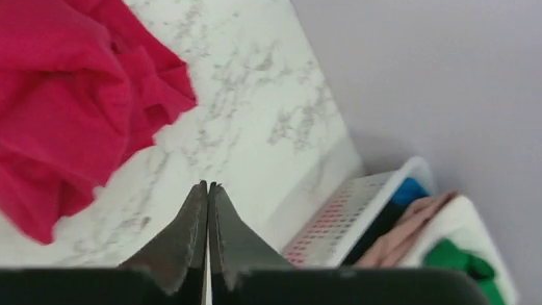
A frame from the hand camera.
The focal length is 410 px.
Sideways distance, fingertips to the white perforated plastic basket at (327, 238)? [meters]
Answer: Right by 0.134 m
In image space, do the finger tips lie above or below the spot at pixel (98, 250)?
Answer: Above
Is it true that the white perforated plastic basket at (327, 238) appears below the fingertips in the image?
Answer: Yep
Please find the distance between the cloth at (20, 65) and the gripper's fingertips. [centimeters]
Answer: 19.7 cm
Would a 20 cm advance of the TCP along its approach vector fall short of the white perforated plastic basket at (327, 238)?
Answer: Nope
